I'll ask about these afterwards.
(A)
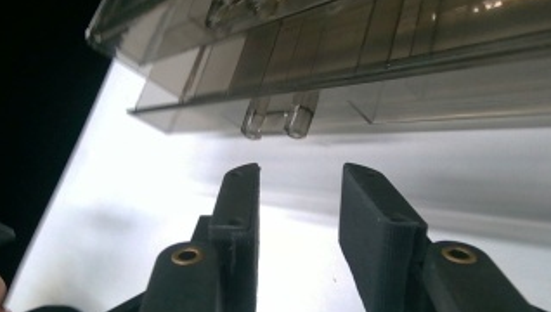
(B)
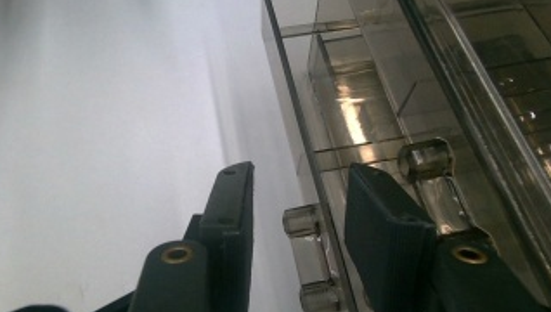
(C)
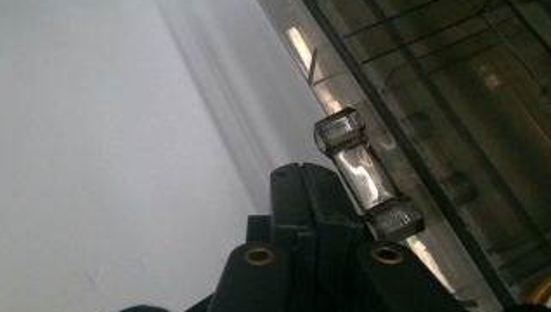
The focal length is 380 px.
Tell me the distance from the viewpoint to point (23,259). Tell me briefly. About 135 mm from the camera.
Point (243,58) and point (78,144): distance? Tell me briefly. They're about 78 mm apart.
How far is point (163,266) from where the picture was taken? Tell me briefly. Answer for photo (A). Roughly 64 mm.
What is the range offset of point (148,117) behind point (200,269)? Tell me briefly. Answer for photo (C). 23 mm, approximately.
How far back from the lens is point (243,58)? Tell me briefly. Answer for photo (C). It's roughly 168 mm from the lens.
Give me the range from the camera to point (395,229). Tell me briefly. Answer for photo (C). Its depth is about 83 mm.
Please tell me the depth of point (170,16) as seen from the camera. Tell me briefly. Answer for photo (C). That's 176 mm.
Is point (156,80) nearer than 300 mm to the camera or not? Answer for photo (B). Yep
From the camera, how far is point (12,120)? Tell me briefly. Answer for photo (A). Somewhere near 492 mm.
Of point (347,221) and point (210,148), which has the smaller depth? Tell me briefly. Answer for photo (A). Point (347,221) is closer.
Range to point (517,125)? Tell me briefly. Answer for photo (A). 147 mm or so.
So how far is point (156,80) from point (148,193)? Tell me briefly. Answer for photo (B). 70 mm
